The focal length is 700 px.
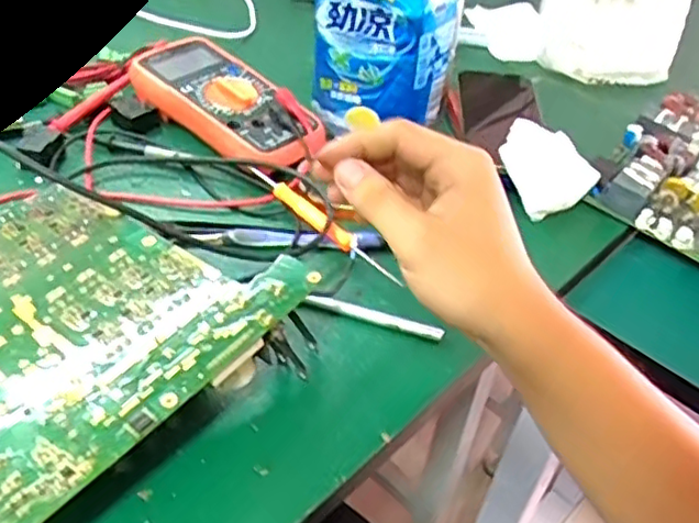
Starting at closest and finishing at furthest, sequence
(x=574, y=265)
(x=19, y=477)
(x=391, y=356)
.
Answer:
(x=19, y=477) < (x=391, y=356) < (x=574, y=265)

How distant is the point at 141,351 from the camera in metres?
0.337

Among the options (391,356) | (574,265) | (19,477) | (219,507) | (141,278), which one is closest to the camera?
(19,477)

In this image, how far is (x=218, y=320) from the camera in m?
0.348

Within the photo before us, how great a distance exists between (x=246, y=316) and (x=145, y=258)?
3.07 inches

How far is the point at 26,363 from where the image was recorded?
1.098 ft

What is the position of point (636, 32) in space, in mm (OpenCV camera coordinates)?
(293, -234, 715)

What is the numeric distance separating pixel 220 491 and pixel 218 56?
0.400 metres

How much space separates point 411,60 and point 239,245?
7.56 inches

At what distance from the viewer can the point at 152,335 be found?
344mm

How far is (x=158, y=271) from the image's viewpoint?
1.245ft

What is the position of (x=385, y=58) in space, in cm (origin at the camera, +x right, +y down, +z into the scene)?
(2.7, -15.4, 53.2)

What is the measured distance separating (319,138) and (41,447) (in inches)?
12.88

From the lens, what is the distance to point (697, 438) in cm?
33.2

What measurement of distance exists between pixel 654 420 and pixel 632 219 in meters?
0.244

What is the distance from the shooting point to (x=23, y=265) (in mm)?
388

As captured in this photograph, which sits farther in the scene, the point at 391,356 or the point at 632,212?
the point at 632,212

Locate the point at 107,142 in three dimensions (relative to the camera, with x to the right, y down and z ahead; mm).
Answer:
(-196, -96, 565)

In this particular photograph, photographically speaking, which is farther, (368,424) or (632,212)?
(632,212)

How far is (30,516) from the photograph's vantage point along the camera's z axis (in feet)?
0.906

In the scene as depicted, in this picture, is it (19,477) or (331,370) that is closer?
(19,477)

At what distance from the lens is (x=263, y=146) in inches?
21.12

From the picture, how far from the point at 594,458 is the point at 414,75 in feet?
1.030
